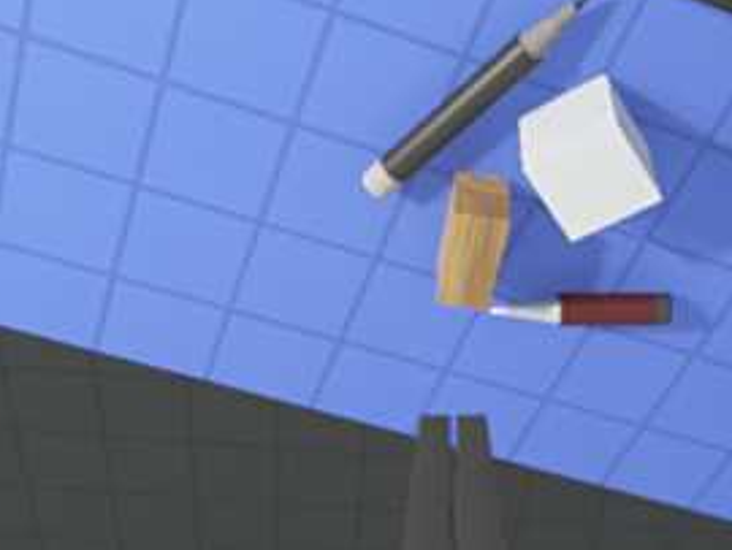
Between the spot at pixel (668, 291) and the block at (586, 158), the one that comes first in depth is the block at (586, 158).
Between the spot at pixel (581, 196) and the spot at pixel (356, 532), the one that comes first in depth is the spot at pixel (581, 196).
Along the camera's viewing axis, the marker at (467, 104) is 0.41 m out.
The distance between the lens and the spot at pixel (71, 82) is 0.43 m.
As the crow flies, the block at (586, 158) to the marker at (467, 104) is 0.06 m.
